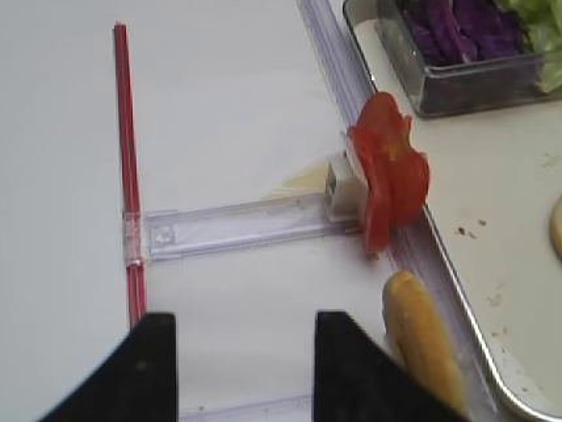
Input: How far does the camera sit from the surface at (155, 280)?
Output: It's roughly 39.8 centimetres from the lens.
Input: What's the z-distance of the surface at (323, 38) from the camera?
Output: Roughly 54.1 centimetres.
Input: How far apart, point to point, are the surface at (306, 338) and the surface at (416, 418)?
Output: About 30.0 centimetres, straight-line.
